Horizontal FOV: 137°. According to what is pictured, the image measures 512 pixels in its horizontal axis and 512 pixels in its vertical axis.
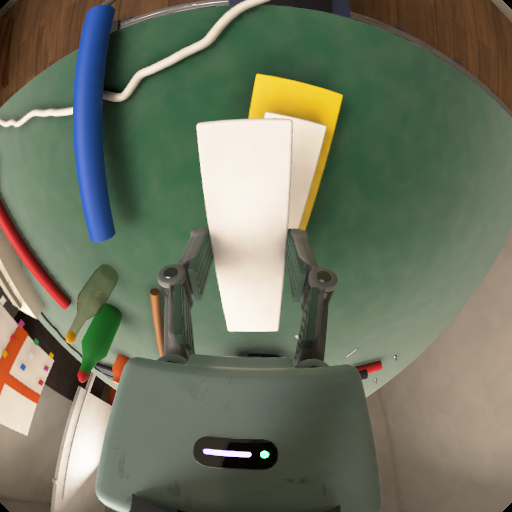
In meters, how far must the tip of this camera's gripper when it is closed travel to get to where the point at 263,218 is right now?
0.025

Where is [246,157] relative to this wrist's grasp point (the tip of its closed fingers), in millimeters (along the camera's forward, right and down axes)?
(-32, 0, -50)

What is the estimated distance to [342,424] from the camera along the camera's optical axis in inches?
1.51

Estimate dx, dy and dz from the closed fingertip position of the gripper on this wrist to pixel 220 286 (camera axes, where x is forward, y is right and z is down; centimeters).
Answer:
(2.6, -2.3, 2.5)

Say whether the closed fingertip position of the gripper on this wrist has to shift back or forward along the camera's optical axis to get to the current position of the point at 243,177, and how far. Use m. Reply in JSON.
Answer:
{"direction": "back", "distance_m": 0.025}

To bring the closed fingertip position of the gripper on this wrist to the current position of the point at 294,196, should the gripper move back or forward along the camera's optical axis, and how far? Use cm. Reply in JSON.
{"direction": "forward", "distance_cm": 8.0}

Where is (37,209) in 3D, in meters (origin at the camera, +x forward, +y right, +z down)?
(0.262, -0.438, -0.093)

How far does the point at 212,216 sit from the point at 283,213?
0.043 meters

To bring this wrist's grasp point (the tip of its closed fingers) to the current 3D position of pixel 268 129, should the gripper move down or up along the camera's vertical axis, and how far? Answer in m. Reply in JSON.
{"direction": "up", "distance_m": 0.062}

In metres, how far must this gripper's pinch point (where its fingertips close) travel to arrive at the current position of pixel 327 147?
0.152

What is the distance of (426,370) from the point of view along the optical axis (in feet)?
6.236

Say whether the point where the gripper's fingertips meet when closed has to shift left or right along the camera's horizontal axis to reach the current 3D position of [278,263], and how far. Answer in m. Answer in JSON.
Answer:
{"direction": "right", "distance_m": 0.020}

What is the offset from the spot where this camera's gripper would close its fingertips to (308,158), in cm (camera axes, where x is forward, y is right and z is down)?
(5.4, 5.6, -9.4)

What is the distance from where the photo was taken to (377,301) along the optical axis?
1.323ft

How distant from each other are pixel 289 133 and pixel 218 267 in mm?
99

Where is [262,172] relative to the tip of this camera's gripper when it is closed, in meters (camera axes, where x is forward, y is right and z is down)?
(-0.027, 0.008, -0.044)

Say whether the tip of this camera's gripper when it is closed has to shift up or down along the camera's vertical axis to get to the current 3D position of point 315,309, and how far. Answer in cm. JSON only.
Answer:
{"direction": "down", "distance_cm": 2.4}

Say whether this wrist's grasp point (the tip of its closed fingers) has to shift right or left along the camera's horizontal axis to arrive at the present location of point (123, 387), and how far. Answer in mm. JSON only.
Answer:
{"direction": "left", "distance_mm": 32}

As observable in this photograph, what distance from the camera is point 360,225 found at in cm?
29.4

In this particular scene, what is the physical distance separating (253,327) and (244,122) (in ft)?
0.555
